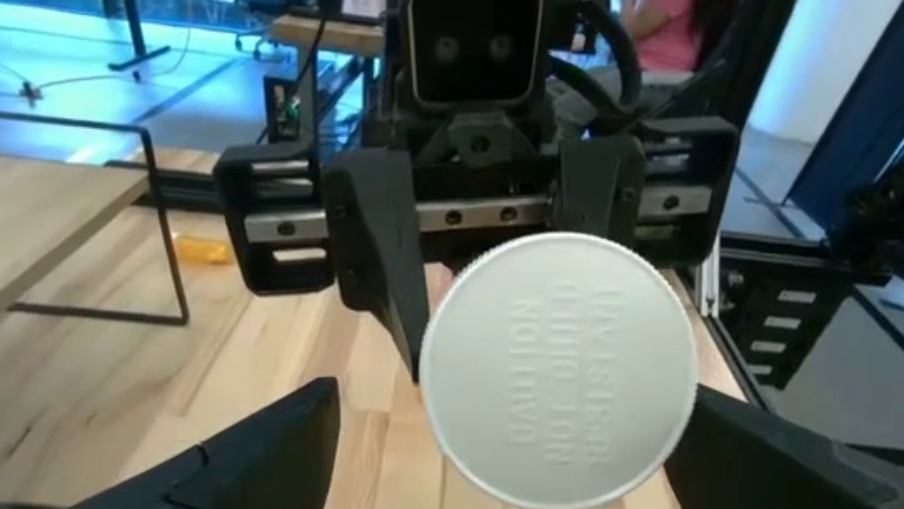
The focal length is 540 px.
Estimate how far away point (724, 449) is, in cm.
8.2
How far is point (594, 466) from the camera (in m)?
0.085
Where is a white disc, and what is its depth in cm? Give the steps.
Location: (559, 366)
Edge pixels: (421, 372), (696, 372)
Apparent size = 696 − 421 = 275 px
True size ≈ 4.3 cm
Distance from the camera = focal length × true size / apparent size = 540 × 4.3 / 275 = 8.4 cm
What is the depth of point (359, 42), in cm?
177.6
